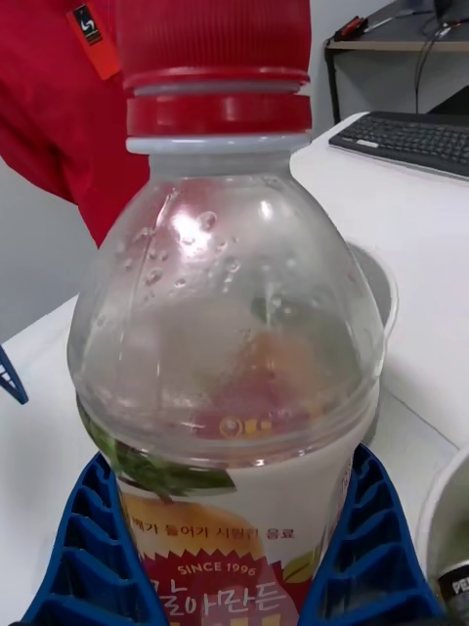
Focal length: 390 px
real distance the point at x=390, y=16 to the keyboard located at x=415, y=142 - 55.5 inches
depth to the point at x=56, y=323 - 32.9 inches
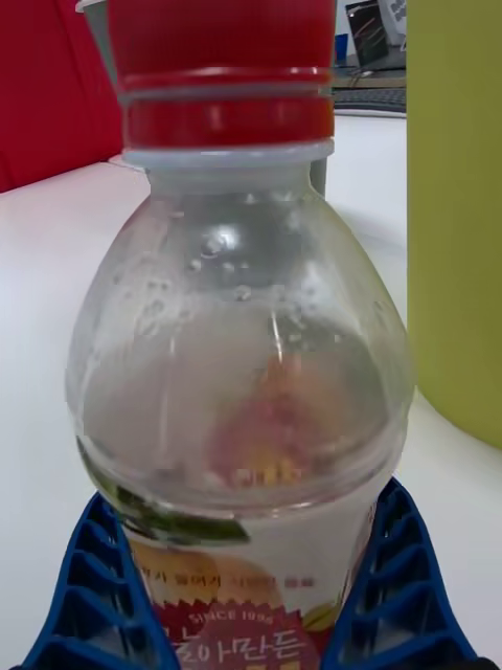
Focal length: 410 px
real distance the green bin located at x=456, y=209 to the point at x=414, y=278 - 2.3 inches
depth to the green bin located at x=456, y=209 - 6.7 inches
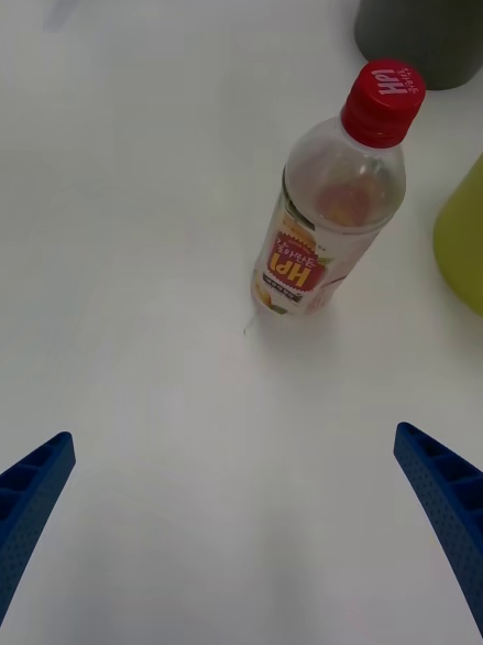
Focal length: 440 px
real distance the point at x=183, y=610 to the bottle located at x=325, y=217 - 10.1 inches
depth to the point at x=210, y=423 - 12.5 inches
